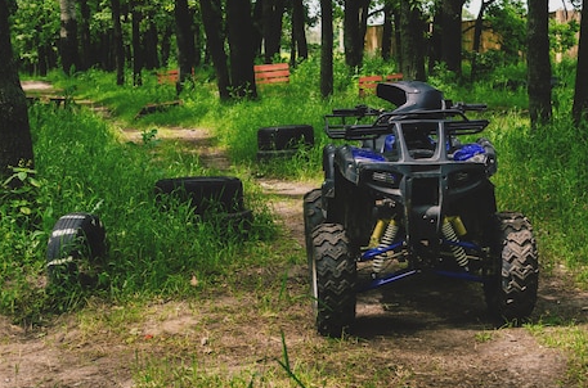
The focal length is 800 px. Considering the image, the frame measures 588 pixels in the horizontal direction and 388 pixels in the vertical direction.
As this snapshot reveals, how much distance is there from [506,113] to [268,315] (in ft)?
31.3

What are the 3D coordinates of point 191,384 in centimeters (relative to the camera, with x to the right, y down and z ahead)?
(-53, 98, 415)

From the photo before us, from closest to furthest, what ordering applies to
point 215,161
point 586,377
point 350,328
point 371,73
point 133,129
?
point 586,377 → point 350,328 → point 215,161 → point 133,129 → point 371,73

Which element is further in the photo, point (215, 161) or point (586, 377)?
point (215, 161)

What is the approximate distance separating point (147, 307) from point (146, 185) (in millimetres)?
2435

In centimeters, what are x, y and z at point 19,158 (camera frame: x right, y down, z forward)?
(-232, -30, 692)

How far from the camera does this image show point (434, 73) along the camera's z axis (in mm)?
18726

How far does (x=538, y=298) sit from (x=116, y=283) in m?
3.07

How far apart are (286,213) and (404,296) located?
9.38 ft

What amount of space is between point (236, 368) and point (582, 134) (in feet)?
19.4

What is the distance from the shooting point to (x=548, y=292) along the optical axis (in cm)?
580

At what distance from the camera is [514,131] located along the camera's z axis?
9.64m

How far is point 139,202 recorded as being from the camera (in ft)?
24.3

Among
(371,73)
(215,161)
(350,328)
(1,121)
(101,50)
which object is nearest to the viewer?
(350,328)

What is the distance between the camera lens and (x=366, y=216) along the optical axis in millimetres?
5592

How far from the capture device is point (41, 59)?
181 feet

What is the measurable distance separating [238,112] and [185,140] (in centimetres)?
141

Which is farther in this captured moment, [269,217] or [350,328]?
[269,217]

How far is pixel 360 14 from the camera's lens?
32254 millimetres

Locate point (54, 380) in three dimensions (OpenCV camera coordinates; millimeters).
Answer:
(-1307, 1024, 4475)

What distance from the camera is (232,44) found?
17.5 meters

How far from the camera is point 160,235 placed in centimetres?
660

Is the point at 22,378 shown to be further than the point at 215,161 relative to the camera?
No
